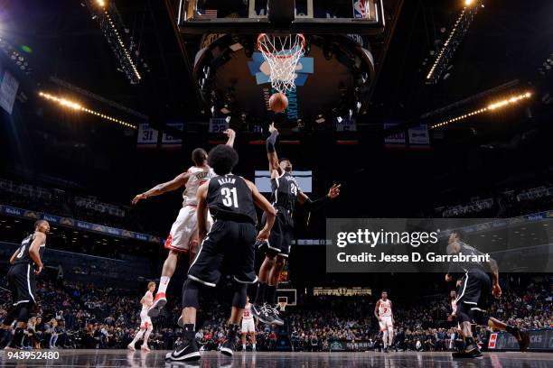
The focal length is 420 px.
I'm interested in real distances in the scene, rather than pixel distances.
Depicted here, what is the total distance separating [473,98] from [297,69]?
45.3 ft

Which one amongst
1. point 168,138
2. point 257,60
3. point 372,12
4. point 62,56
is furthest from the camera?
point 168,138

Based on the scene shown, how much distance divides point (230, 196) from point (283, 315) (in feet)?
70.0

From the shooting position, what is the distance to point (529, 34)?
15484 millimetres

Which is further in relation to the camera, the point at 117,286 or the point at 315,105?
the point at 117,286

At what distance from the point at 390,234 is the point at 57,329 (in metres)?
18.4

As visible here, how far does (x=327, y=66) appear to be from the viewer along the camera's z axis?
9055mm

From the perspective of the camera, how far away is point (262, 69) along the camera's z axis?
30.3 feet

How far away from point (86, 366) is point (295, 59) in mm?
6721

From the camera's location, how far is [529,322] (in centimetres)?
1739

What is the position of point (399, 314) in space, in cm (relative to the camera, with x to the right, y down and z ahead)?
(750, 794, 2577)

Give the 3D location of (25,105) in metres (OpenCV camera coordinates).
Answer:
(-13.24, -4.17, 22.36)

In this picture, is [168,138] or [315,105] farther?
[168,138]

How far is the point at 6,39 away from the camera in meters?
15.4

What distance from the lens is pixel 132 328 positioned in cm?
2014

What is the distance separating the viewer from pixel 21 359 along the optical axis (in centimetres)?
430

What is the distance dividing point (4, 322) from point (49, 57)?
14479 mm

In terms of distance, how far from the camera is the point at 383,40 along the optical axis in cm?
949

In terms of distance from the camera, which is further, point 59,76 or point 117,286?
point 117,286

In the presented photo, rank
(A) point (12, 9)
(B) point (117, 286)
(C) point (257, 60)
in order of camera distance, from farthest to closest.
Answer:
(B) point (117, 286) > (A) point (12, 9) > (C) point (257, 60)

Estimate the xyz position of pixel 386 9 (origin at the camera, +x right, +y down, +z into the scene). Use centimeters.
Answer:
(230, -366, 887)

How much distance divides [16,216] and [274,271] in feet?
68.0

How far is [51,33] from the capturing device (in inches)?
623
